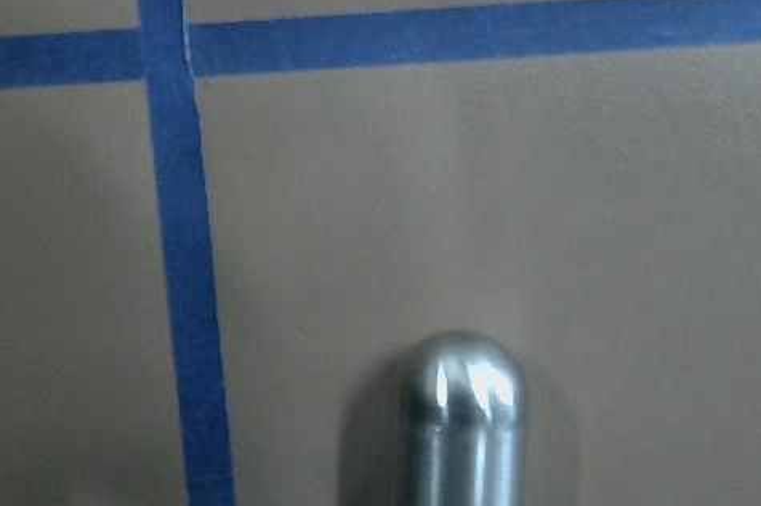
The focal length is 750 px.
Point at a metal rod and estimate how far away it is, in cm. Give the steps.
Location: (463, 396)
Edges: (405, 444), (522, 448)
Apparent size = sqrt((522 - 405)^2 + (448 - 444)^2) = 117 px
Real size: about 2.2 cm
Depth = focal length * real size / apparent size = 750 * 2.2 / 117 = 14.1 cm
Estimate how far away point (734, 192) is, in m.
0.14
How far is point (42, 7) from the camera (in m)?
0.14
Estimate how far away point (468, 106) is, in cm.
13.9
